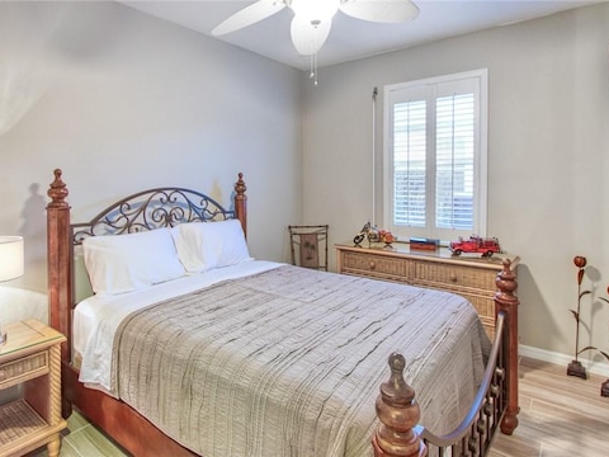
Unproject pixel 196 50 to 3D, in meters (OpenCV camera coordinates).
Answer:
(-0.94, -1.53, 3.24)

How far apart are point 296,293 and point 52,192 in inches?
62.6

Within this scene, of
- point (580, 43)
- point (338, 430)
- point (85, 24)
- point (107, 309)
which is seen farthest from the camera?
point (580, 43)

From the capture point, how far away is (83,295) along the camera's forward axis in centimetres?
258

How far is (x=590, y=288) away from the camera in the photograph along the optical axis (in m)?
3.08

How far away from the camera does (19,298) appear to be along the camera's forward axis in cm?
224

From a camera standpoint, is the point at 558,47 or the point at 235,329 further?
the point at 558,47

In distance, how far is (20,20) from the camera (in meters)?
2.21

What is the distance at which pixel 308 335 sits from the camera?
177cm

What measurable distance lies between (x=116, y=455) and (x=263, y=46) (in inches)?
136

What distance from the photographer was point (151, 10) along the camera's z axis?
283 centimetres

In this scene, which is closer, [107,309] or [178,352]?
[178,352]

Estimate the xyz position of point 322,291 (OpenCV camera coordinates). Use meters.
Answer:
(0.11, 0.40, 2.48)

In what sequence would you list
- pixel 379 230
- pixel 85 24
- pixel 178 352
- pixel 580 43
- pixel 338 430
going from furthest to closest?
pixel 379 230 > pixel 580 43 > pixel 85 24 > pixel 178 352 > pixel 338 430

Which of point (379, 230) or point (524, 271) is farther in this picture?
point (379, 230)

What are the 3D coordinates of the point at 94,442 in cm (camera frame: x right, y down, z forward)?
(-120, 122, 212)

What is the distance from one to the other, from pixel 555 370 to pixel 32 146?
4.05 m

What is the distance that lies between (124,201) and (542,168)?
3268mm

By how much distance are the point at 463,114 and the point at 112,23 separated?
2928mm

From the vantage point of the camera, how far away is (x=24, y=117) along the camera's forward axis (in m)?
2.23

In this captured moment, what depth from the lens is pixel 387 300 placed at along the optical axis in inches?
90.7

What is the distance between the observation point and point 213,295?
233cm

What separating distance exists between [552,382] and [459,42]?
2.85 metres
